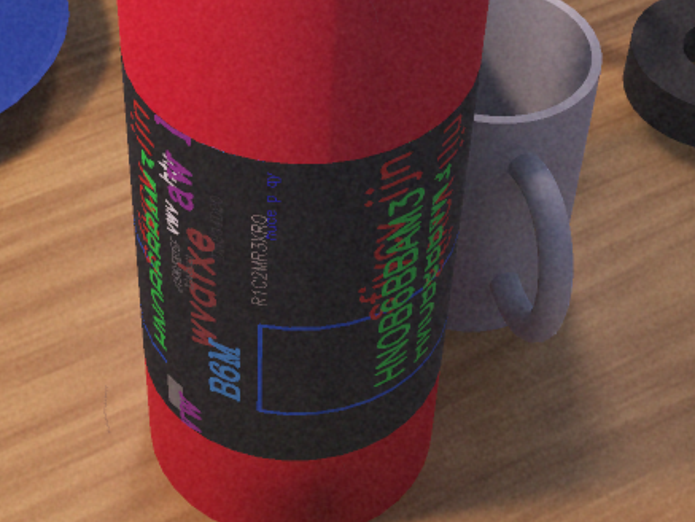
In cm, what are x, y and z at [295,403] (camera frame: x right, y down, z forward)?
(-1.4, 3.8, 44.3)

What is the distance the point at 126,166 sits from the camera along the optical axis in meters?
0.593

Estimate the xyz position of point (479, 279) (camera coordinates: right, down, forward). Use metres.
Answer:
(0.042, 0.006, 0.529)

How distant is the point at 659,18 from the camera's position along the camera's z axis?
0.630m

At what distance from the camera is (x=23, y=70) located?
1.970 feet

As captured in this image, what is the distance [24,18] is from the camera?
2.053 ft

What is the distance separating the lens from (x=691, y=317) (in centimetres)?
55.7

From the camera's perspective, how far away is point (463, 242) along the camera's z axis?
51.7cm

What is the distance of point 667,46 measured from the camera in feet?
2.032

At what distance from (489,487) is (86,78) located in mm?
228

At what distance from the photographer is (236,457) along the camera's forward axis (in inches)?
18.33

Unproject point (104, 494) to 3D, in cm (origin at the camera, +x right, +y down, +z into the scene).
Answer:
(-7.3, 7.0, 49.9)

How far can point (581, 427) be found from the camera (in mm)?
524
